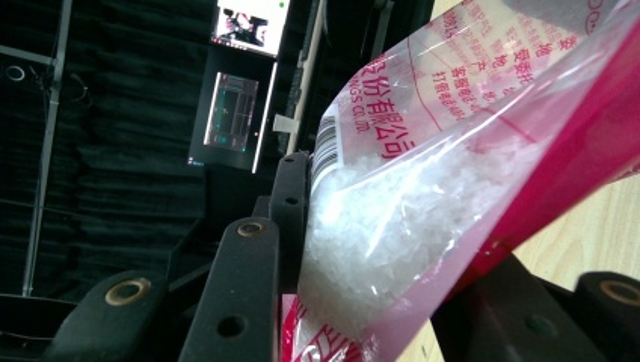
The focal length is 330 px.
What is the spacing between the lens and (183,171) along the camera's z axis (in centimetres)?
190.3

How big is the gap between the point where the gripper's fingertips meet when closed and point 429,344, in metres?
0.349

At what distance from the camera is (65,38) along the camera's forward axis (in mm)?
1767

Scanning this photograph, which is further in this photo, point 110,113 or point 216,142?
point 110,113

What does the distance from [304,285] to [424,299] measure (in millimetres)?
30

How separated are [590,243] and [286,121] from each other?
3.689ft

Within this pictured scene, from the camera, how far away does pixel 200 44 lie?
1.813 m

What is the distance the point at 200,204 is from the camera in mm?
1929

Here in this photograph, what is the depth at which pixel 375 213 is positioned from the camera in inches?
2.87

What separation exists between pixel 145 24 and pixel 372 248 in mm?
2151

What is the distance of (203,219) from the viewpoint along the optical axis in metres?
1.776

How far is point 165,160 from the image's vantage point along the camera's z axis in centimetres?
189.3

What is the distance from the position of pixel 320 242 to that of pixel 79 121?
225.2 centimetres

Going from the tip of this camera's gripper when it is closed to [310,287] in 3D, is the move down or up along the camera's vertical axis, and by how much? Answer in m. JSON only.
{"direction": "down", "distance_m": 0.020}

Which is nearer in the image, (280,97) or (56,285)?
(280,97)

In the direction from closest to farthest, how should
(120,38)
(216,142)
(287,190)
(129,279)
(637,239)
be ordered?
(129,279)
(287,190)
(637,239)
(216,142)
(120,38)

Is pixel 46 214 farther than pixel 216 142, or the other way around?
pixel 46 214

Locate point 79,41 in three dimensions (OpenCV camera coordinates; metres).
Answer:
(-1.315, -0.765, 1.781)

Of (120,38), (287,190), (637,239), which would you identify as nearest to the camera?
(287,190)

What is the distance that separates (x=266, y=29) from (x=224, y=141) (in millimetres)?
553

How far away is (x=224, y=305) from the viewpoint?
0.055 m

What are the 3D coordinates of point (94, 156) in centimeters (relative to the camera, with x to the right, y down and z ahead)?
(-129.5, -14.1, 187.6)

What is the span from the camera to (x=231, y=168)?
1.588 m

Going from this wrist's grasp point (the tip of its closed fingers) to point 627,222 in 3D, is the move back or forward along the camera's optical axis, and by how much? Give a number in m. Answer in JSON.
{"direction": "forward", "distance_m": 0.096}

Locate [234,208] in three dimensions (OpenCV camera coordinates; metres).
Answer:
(-0.439, 0.150, 1.718)

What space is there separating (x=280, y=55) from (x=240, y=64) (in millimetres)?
186

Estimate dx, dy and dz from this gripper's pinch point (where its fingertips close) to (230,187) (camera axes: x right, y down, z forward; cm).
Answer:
(-45.7, 3.1, 154.7)
